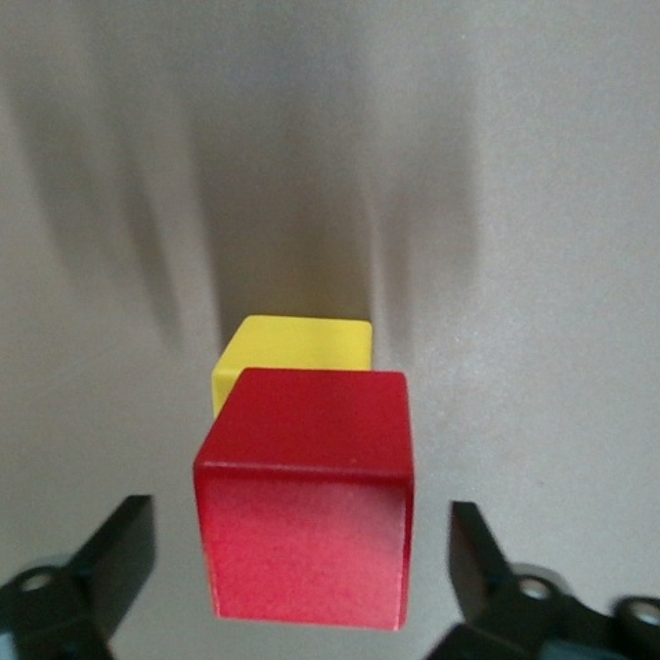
### how far ahead along the gripper direction is the small matte bright-yellow cube
Tell me briefly.
Looks like 2.4cm.

### What's the straight-line gap from fingertip to the red block? Tell me briefly.
It's 5.3cm.

### Sideways adjustment for the small matte bright-yellow cube? Tell me briefly.
I'd say 1.1cm to the left.

### State the up/down offset of the small matte bright-yellow cube from the gripper's pointing line in the gripper's frame. Tell me briefly.
Looks like 5.8cm up.

